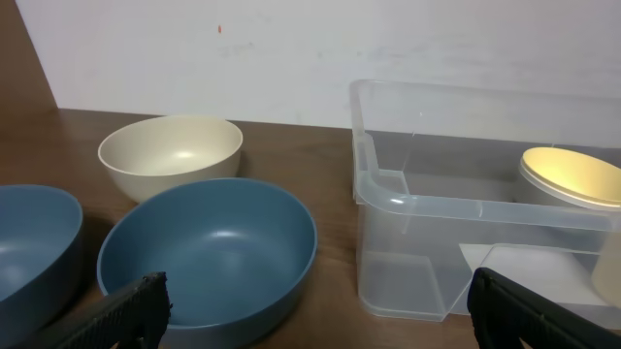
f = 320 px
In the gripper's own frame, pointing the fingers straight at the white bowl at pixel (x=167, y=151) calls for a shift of 211mm left and 98mm down.
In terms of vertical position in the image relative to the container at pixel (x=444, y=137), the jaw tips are further down.
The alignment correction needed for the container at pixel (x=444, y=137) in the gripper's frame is 176mm right and 66mm down.
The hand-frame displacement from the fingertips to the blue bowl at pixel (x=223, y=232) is 94mm left, 131mm down and 205mm forward.
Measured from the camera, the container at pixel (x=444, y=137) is 418mm away.
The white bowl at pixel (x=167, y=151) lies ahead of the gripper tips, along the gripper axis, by 353mm.
